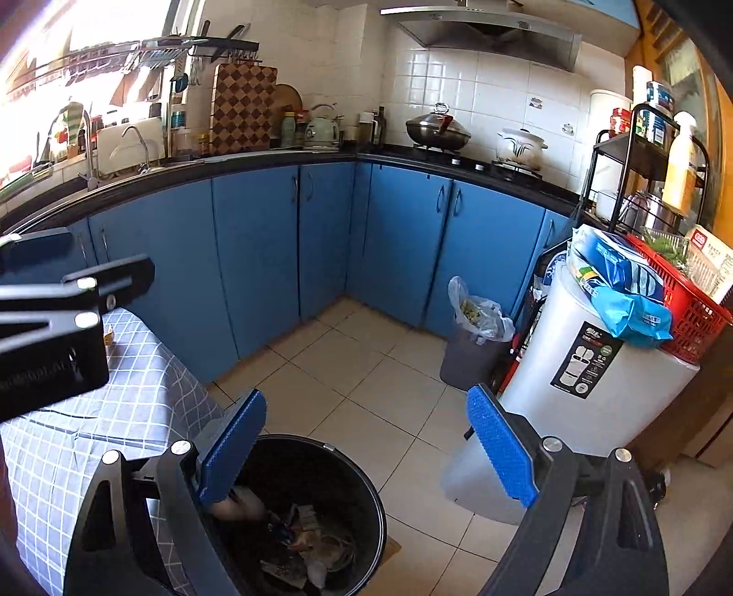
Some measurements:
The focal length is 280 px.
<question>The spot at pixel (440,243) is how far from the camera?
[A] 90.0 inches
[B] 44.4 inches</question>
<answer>B</answer>
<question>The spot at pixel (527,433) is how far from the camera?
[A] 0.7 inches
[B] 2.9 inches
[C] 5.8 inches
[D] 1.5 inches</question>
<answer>B</answer>
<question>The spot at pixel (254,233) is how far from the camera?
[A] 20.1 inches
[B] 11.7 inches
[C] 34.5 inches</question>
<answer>C</answer>
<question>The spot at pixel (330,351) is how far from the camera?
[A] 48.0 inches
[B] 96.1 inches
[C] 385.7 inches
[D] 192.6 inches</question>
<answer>A</answer>
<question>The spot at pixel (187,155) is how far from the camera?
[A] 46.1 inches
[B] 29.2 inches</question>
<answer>B</answer>
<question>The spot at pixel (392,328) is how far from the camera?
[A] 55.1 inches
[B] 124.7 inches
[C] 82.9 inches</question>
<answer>A</answer>
